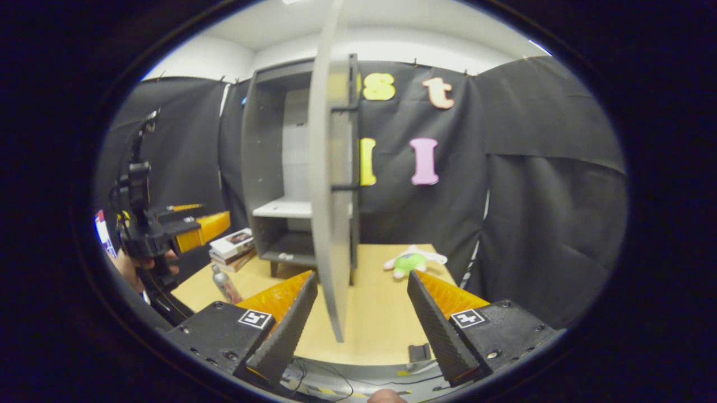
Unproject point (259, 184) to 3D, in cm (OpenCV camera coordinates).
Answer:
(-35.2, -8.3, 55.6)

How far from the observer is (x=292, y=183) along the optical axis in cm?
71.0

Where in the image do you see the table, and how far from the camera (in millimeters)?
(381,313), 455 millimeters

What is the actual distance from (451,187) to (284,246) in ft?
2.851

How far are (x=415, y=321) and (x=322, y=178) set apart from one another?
0.529 metres

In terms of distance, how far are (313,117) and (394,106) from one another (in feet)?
2.977

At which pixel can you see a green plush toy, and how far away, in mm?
[409,262], 614 mm

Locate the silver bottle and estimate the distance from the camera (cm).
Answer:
[227, 286], 37.9 cm

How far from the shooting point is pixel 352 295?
21.22 inches

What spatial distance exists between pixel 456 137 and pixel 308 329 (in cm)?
115.4

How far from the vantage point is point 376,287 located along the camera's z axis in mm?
583

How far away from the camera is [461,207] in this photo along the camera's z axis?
2.904 feet

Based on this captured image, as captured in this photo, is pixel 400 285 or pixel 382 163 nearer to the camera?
pixel 400 285

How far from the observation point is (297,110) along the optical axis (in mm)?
631

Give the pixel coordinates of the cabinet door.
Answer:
(329, 196)

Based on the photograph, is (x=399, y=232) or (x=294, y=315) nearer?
(x=294, y=315)

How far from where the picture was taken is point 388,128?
85.3cm

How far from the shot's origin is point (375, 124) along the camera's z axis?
84.3 centimetres

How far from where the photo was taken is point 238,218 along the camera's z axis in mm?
939

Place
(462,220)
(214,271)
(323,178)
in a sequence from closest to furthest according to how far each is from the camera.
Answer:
(323,178), (214,271), (462,220)

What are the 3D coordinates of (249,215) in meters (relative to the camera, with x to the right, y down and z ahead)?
(-0.364, 0.035, 0.512)
